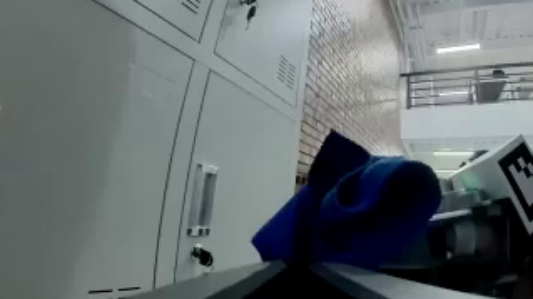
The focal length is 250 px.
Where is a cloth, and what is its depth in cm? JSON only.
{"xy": [360, 209], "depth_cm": 11.5}
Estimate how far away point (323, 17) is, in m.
1.854
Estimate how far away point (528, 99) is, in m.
3.627
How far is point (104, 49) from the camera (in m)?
0.235
